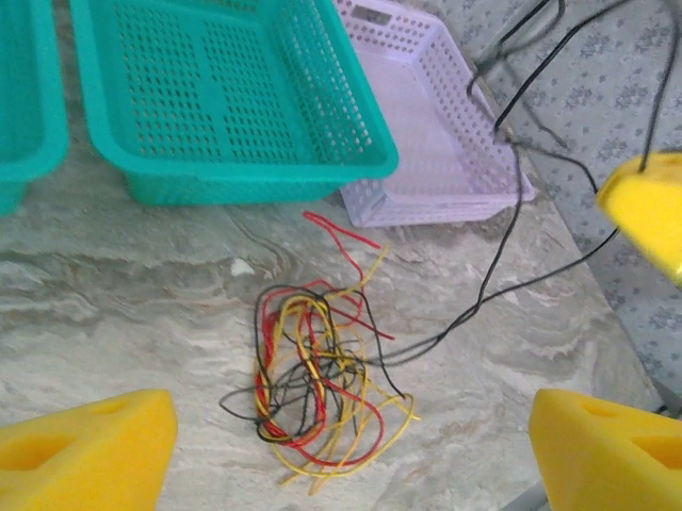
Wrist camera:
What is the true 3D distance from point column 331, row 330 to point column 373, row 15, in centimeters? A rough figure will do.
My estimate is 47 cm.
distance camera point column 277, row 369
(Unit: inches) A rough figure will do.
Looks like 14 in.
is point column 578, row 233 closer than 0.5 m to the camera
No
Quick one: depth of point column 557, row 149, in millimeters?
Close to 791 mm.
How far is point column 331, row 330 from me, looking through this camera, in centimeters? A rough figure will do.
About 37 cm.
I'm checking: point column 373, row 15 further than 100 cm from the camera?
No
